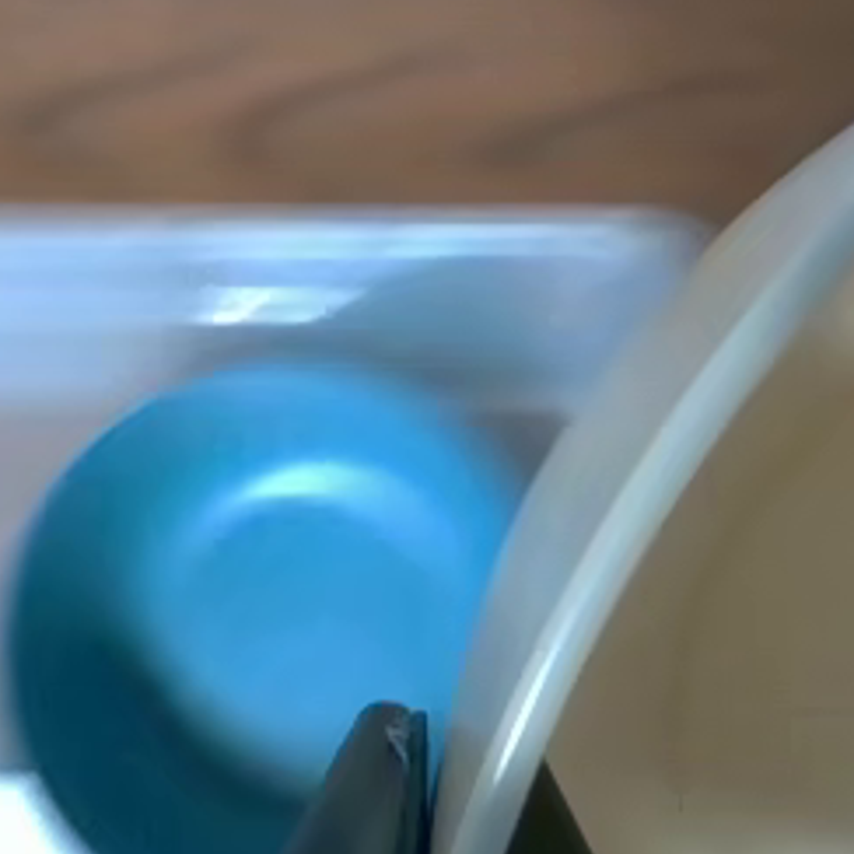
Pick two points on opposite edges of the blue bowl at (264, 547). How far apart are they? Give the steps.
True span ≈ 16.5 cm
Opposite edges: (46, 792), (450, 415)
Span in the image = √((450 − 46)² + (792 − 415)²) = 553 px
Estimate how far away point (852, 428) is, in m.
0.125
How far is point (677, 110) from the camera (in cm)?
44.0
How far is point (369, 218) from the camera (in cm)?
44.5
